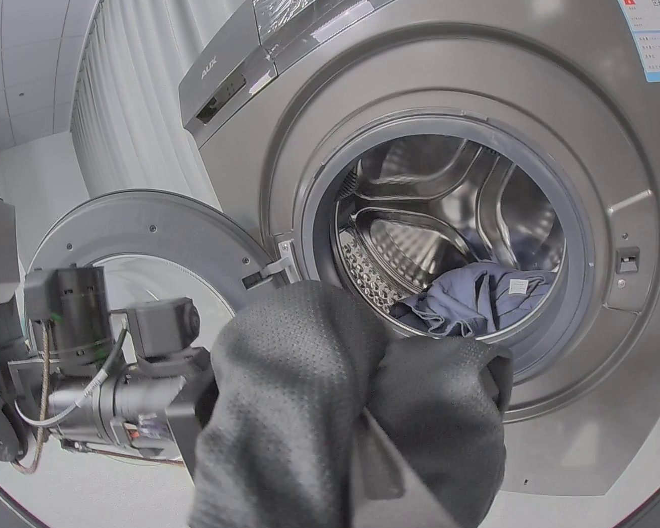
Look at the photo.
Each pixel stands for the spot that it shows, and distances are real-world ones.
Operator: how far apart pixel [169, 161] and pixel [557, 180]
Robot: 66.9 inches.
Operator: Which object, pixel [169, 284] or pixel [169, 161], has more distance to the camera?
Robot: Pixel [169, 161].
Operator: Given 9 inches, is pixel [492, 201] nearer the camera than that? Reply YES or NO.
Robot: NO.
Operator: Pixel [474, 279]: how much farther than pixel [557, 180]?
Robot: 10.7 inches.
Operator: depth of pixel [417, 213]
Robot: 21.0 inches.
